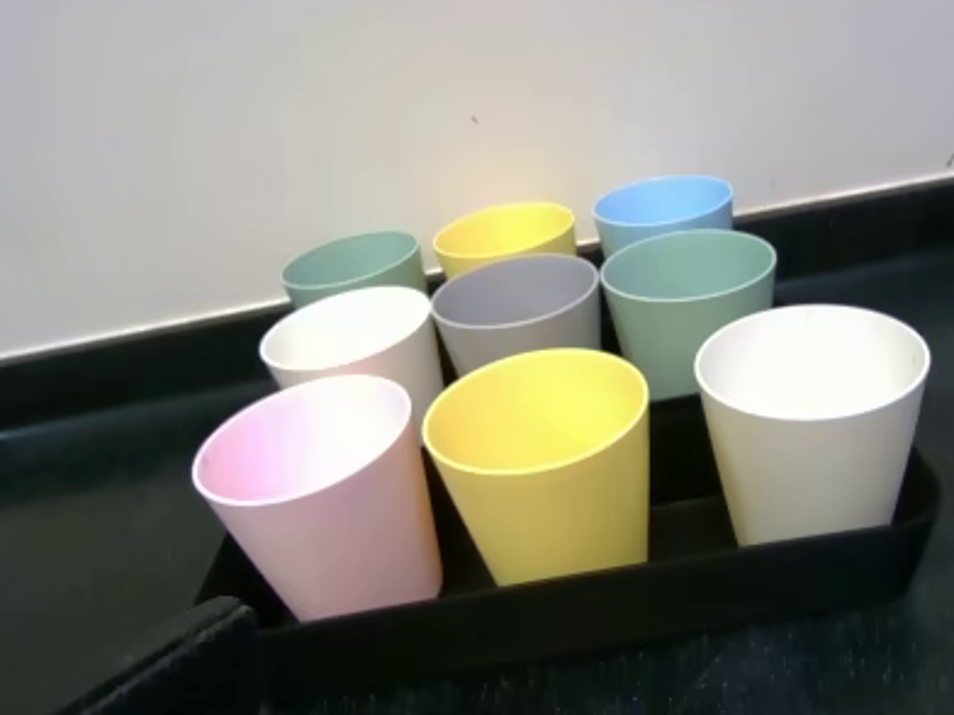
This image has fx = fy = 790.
**the pink cup broader than 9 centimeters
(yes/no)**
No

